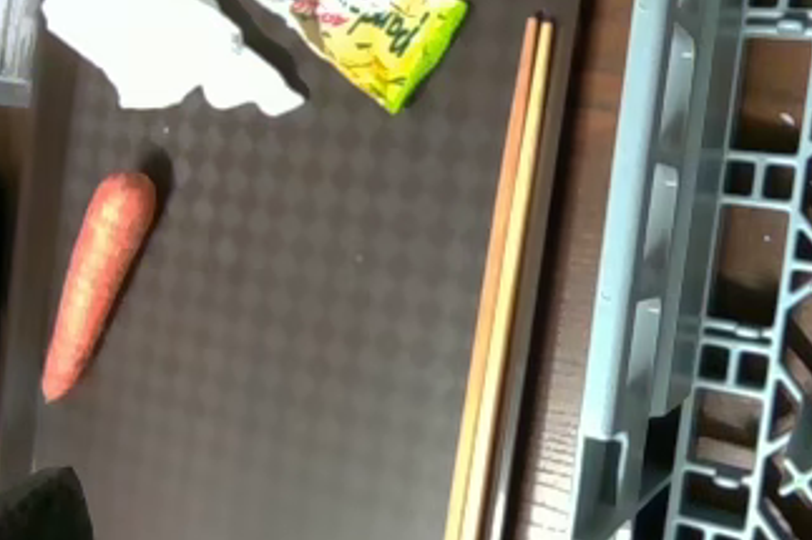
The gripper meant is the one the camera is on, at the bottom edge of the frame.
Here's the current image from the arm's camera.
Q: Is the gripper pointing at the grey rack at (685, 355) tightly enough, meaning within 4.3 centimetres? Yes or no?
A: no
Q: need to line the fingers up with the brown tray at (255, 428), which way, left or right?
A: With the gripper as reference, the brown tray at (255, 428) sits to the left.
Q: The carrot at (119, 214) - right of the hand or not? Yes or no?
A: no
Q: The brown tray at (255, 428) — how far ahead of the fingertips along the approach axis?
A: The remaining forward travel before the fingers are even with the brown tray at (255, 428) is 24.1 centimetres.
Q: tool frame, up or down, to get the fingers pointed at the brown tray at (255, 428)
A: In the gripper frame, pointing straight at the brown tray at (255, 428) requires the gripper to move down.
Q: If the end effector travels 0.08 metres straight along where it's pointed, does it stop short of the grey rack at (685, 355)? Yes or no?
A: yes
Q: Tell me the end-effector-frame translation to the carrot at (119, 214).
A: The TCP reaches the carrot at (119, 214) after a tool-frame translation of 19.5 centimetres to the left, 8.2 centimetres down and 28.5 centimetres forward.
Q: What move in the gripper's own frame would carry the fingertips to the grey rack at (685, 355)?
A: The TCP reaches the grey rack at (685, 355) after a tool-frame translation of 5.5 centimetres to the right, 8.5 centimetres down and 16.9 centimetres forward.
